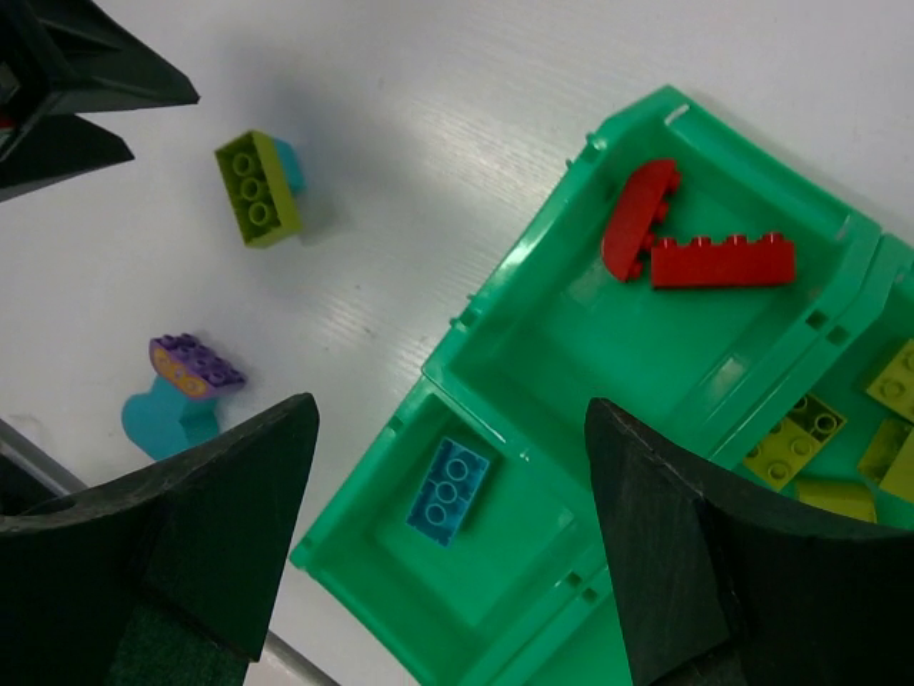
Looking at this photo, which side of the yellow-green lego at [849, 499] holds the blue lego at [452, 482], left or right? Left.
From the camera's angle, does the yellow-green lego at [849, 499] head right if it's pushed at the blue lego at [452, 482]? No.
